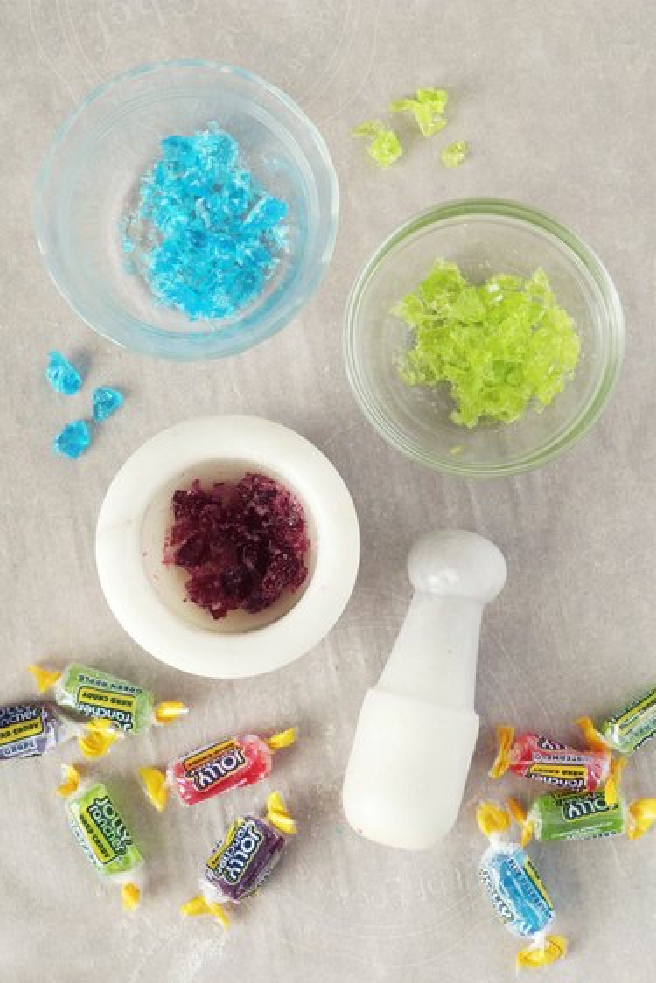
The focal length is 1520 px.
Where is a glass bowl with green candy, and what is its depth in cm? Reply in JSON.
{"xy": [481, 340], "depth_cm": 44.2}
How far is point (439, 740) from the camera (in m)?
0.438
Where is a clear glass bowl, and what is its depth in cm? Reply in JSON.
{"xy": [112, 191], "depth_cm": 47.2}
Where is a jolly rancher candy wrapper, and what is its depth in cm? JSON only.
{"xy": [516, 891], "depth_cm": 47.6}
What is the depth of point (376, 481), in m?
0.482
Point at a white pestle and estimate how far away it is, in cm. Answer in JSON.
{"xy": [424, 698], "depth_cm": 43.9}
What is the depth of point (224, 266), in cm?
45.8
